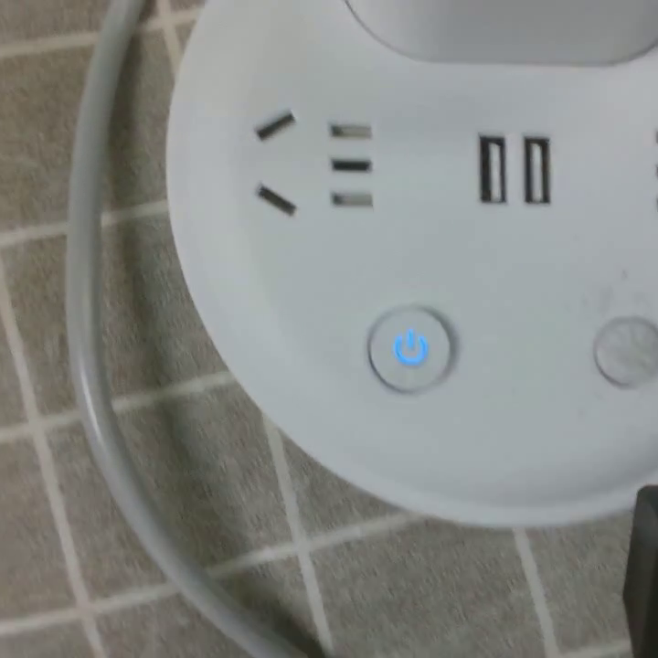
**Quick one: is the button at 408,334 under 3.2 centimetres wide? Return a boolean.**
True

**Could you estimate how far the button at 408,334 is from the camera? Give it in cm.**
15.2 centimetres.

